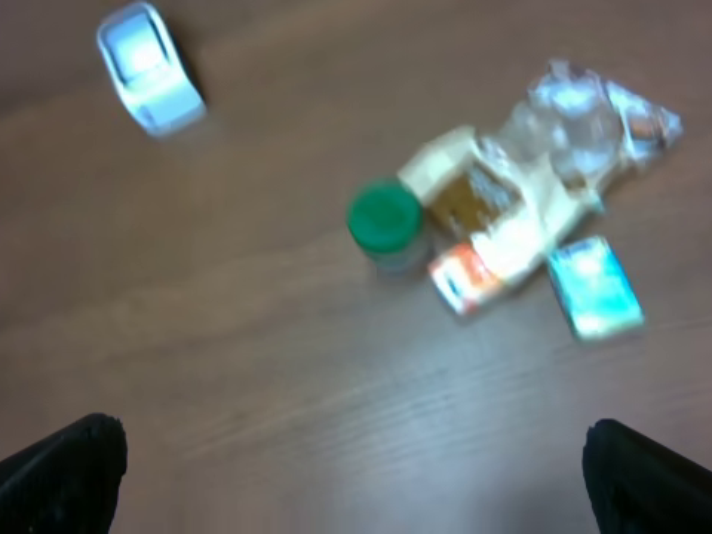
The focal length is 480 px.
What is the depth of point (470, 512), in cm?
39.3
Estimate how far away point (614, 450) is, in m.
0.08
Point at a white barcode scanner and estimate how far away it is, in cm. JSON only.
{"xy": [149, 67], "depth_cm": 59.5}
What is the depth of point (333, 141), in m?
0.56
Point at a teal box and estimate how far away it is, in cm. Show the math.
Position in the image: (597, 288)
Edge pixels: (573, 244), (613, 335)
Size in the image = √((613 - 573)² + (335 - 244)²) = 99 px
Actual size ≈ 8.2 cm
Distance from the camera = focal length · actual size / size in the image = 480 · 8.2 / 99 = 39.8 cm
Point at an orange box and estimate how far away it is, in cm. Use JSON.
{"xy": [478, 278], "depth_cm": 42.4}
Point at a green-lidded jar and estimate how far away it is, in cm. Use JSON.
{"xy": [383, 224], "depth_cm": 41.0}
